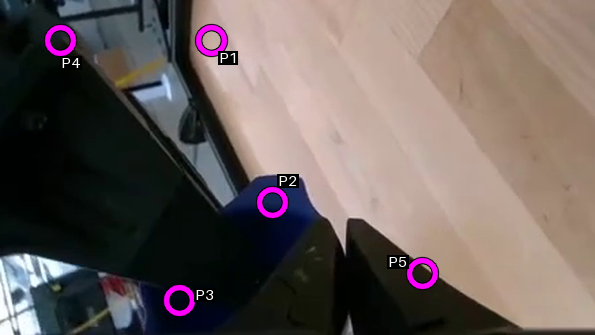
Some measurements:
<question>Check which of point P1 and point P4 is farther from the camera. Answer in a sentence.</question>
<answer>Checking point P1 against point P4, the farther from the camera turns out to be point P1.</answer>
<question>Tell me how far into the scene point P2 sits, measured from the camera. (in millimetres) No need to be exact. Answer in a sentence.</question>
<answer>The z-distance from the camera to point P2 is 118 millimetres.</answer>
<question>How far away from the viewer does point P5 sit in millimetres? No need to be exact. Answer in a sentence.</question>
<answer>The distance from the camera to point P5 is 72 millimetres.</answer>
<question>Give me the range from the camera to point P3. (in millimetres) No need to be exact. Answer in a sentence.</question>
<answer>As far as I can tell, point P3 is 113 millimetres from the camera.</answer>
